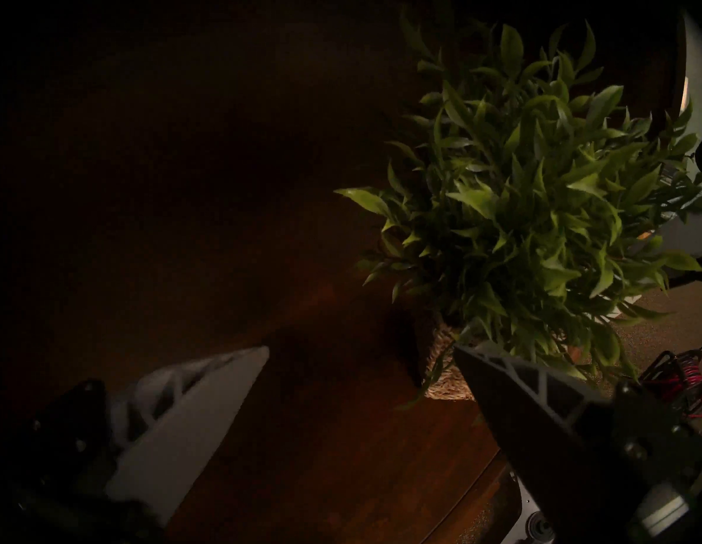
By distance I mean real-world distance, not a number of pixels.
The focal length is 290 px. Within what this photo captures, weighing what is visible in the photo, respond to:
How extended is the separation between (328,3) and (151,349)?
37.7 centimetres

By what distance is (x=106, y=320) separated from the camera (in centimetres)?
22.8

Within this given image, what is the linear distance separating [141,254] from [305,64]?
22.3cm

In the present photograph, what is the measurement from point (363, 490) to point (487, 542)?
2.764ft

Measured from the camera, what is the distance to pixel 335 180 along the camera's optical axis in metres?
0.33

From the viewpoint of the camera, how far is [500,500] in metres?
0.74

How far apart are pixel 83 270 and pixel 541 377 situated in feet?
0.98

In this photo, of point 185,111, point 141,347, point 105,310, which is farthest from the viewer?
point 141,347

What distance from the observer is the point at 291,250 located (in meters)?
0.33

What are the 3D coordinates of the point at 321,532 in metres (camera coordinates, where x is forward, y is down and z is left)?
(0.198, 0.208, 0.024)

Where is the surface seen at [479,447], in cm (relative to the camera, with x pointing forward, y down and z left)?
(24.0, 16.2, -11.8)

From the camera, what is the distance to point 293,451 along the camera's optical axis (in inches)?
9.82

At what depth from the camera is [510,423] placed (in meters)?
0.07

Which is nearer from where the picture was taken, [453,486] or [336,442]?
[453,486]

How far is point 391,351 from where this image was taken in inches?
12.78

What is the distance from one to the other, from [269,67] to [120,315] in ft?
0.83

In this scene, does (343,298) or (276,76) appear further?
(343,298)

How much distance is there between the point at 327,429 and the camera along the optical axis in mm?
264

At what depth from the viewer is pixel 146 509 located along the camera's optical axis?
5.0 centimetres

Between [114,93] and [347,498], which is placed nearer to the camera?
[114,93]

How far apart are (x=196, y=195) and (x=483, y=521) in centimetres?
107.9

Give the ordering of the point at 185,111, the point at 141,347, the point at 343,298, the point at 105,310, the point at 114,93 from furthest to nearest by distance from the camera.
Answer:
1. the point at 343,298
2. the point at 141,347
3. the point at 105,310
4. the point at 185,111
5. the point at 114,93

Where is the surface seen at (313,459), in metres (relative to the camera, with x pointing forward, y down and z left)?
(0.243, 0.169, 0.034)
